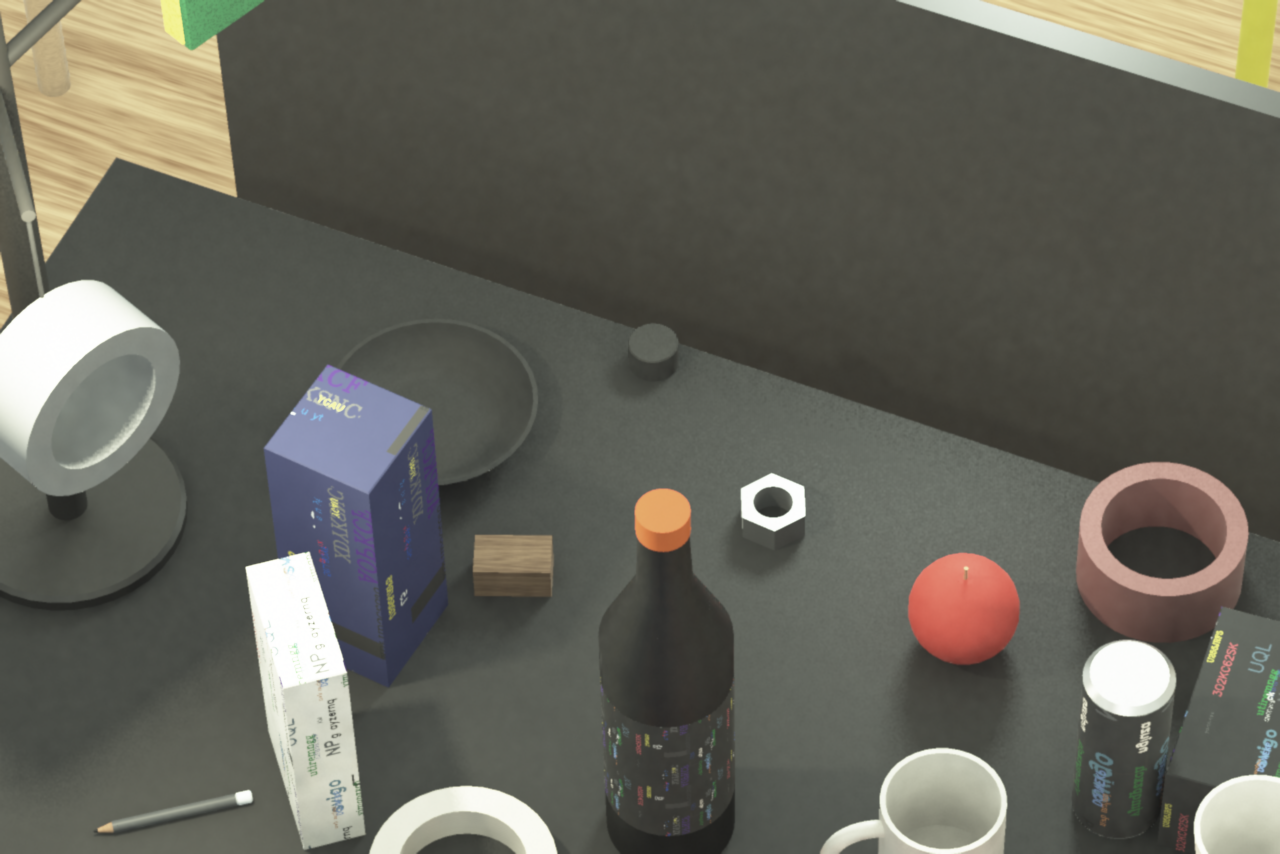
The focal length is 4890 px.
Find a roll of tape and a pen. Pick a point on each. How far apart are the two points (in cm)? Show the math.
Roll of tape: at (81, 386), depth ≈ 276.5 cm
Pen: at (177, 812), depth ≈ 289.2 cm
Difference in the image plane ≈ 25.4 cm
Depth difference = 289.2 − 276.5 = 12.7 cm
Distance = √(difference in the image plane² + depth difference²) = √(25.4² + 12.7²) = 28.4 cm
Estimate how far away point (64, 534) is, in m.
3.012
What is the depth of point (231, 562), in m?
3.013
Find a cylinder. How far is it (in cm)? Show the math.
Pixel: (653, 352)
Opposite edges: (653, 324), (653, 380)
Size in pixels = 380 − 324 = 56 px
True size ≈ 3.6 cm
Depth = focal length × true size / size in pixels = 4890 × 3.6 / 56 = 314.4 cm
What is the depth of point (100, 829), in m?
2.887
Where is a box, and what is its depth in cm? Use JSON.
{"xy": [306, 700], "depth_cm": 276.7}
